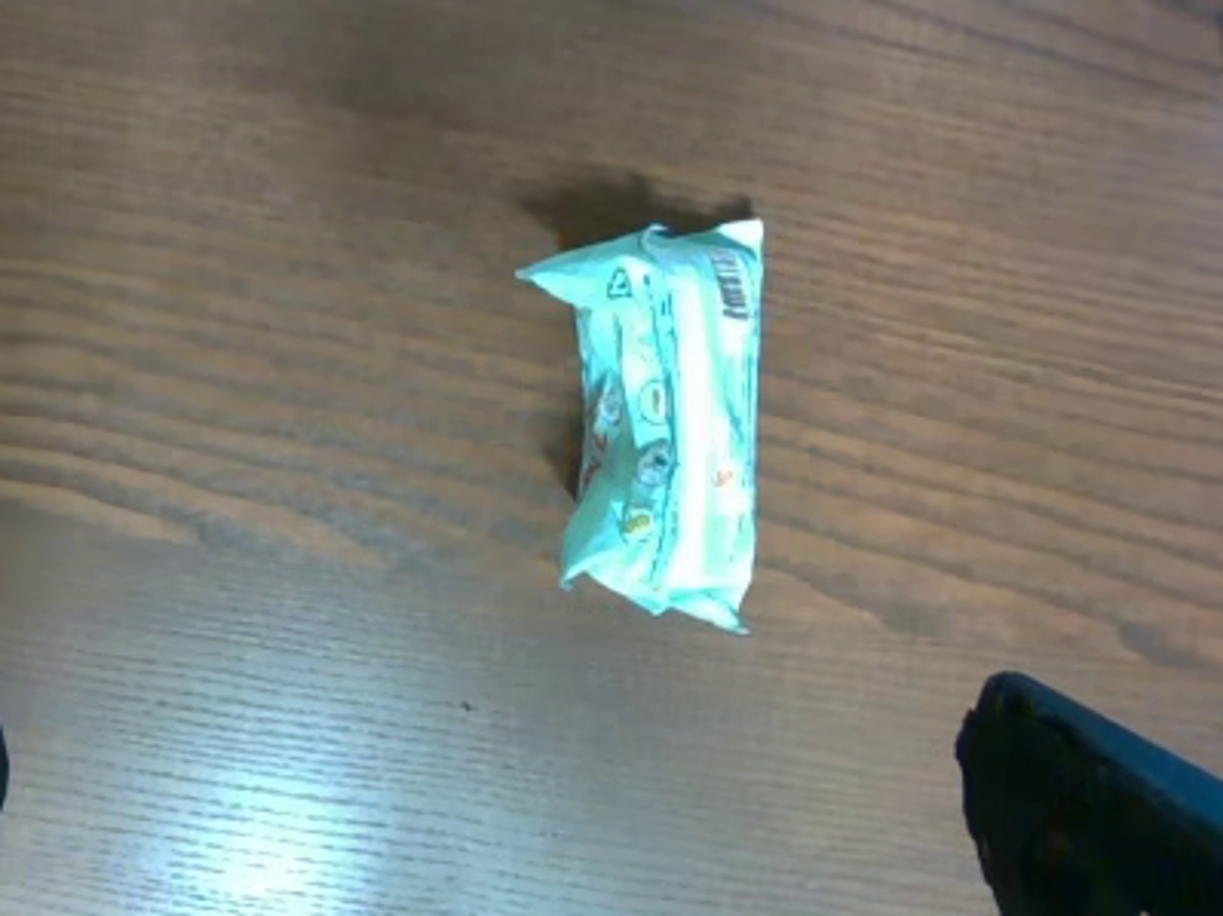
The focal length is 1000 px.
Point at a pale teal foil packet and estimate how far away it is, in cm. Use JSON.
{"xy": [660, 289], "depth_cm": 28.3}
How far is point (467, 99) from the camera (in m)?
0.325
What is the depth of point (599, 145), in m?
0.326
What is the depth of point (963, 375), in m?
0.329
